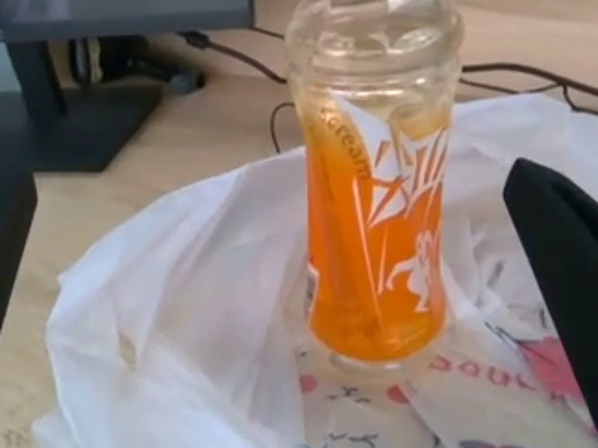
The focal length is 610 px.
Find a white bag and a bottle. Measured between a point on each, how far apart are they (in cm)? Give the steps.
White bag: pixel (219, 424), depth: about 24.0 cm
Bottle: pixel (374, 30), depth: about 21.4 cm
Gap across the image: about 15.8 cm
Depth gap = 24.0 - 21.4 = 2.6 cm
Total distance = sqrt(gap across the image^2 + depth gap^2) = sqrt(15.8^2 + 2.6^2) = 16.0 cm
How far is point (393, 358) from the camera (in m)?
0.281
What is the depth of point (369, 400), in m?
0.287
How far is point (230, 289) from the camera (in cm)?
32.1
